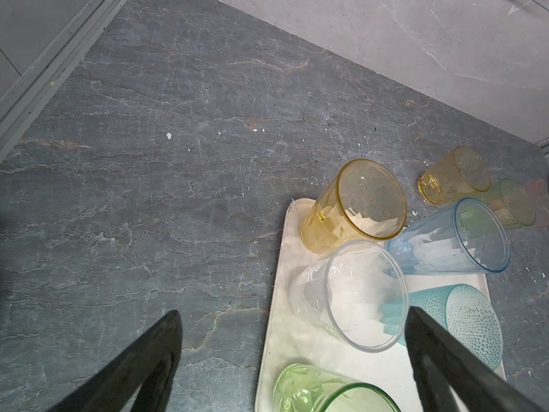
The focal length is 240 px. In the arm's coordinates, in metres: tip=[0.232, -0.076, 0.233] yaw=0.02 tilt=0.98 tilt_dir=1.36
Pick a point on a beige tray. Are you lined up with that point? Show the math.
Beige tray: at (296, 342)
Going straight down, the gripper lands at: (234, 321)
Error right in the image: about 0.080 m
Error up in the image: about -0.022 m
Image right, in the arm's axes = (cos(yaw), sin(yaw)) = (cos(0.02), sin(0.02)) = (1.000, 0.020)
Image up, in the arm's axes = (-sin(yaw), cos(yaw)) = (-0.020, 1.000)
Move = error right * image right + error up * image up = 0.080 * (1.000, 0.020) + (-0.022) * (-0.020, 1.000) = (0.080, -0.020) m
Goal = tip + move = (0.232, -0.076) + (0.080, -0.020) = (0.312, -0.096) m
Distance to move = sqrt(0.080^2 + (-0.020)^2) = 0.082 m
Lined up (within 0.02 m)? 0.082 >= 0.02, so no
